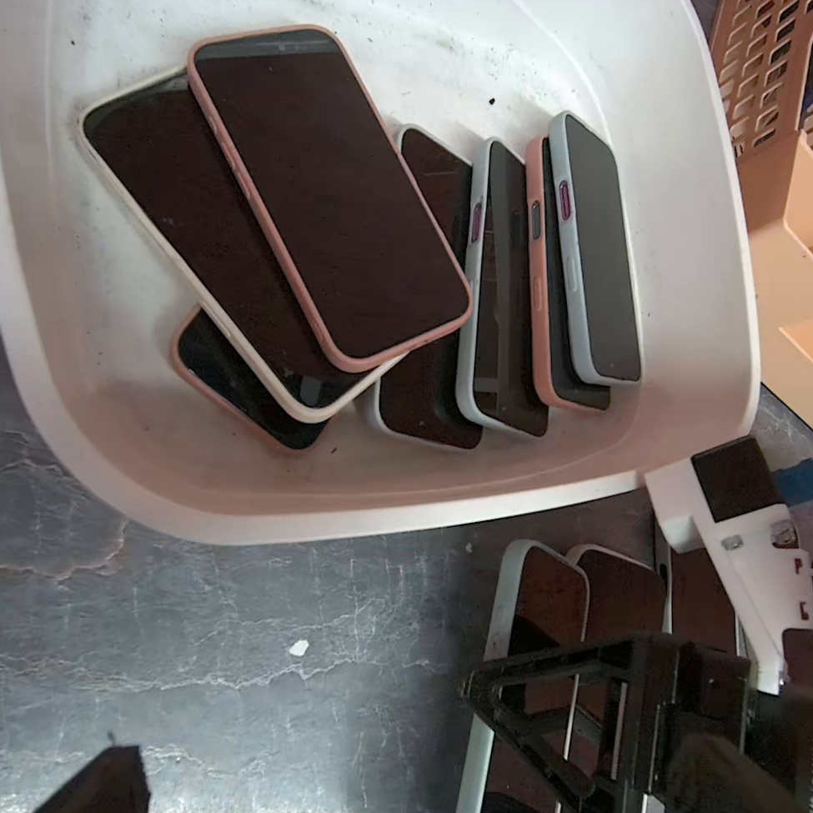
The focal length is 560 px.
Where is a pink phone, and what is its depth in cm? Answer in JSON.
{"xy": [356, 238], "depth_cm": 24.1}
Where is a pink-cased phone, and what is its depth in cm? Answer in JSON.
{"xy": [356, 363], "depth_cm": 22.7}
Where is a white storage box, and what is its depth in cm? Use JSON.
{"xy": [484, 43], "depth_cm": 34.3}
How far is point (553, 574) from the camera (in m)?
0.295
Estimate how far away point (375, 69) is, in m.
0.301
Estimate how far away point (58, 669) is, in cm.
20.7
